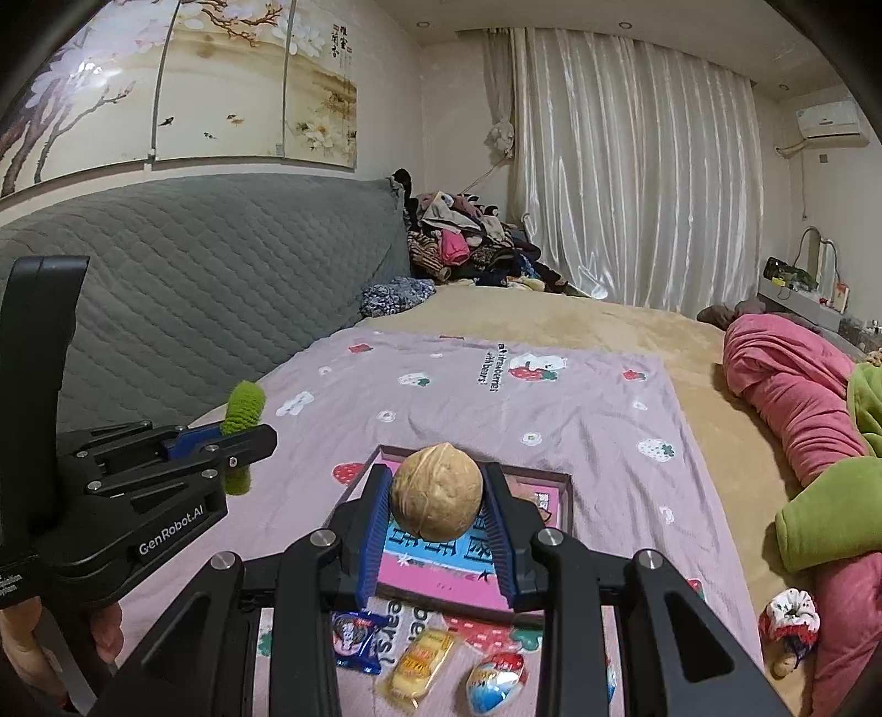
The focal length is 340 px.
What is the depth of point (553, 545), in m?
0.07
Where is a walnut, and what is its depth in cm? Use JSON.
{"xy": [437, 492], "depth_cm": 9.9}
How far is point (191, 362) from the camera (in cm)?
64.5
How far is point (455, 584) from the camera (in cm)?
34.6
